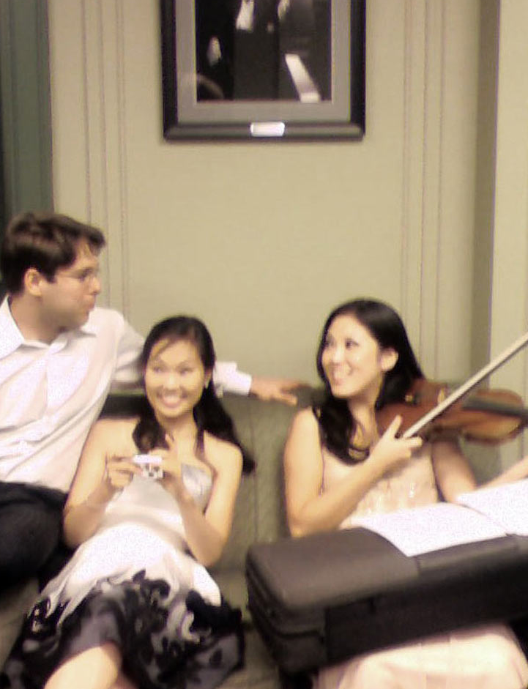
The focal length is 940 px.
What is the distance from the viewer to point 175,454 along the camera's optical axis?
80.8 inches

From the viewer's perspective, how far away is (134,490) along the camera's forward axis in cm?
207

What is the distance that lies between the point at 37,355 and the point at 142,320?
0.61 m

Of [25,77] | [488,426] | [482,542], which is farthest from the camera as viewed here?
[25,77]

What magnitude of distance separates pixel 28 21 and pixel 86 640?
1617 mm

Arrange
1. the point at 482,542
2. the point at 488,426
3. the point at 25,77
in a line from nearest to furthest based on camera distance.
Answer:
1. the point at 482,542
2. the point at 488,426
3. the point at 25,77

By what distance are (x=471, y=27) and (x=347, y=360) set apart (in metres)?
1.15

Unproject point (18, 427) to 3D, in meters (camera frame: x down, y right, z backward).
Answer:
(0.18, -0.53, -2.04)

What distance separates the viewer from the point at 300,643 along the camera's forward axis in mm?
1563

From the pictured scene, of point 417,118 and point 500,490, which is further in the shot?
point 417,118

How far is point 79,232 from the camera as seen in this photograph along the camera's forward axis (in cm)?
206

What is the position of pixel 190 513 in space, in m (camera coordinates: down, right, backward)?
(0.34, -0.15, -1.87)

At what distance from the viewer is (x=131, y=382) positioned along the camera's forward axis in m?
2.24

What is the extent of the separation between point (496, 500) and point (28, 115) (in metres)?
1.58

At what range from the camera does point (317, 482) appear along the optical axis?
2.02m

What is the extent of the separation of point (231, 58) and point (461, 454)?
1.24 metres

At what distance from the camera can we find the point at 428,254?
2676 millimetres

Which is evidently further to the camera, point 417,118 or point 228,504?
point 417,118

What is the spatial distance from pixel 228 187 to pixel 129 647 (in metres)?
1.36

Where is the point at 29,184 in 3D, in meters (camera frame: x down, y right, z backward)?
(-0.43, -0.63, -2.54)

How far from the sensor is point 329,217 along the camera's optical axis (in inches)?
104

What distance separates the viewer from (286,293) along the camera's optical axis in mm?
2676

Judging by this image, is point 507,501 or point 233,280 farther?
point 233,280
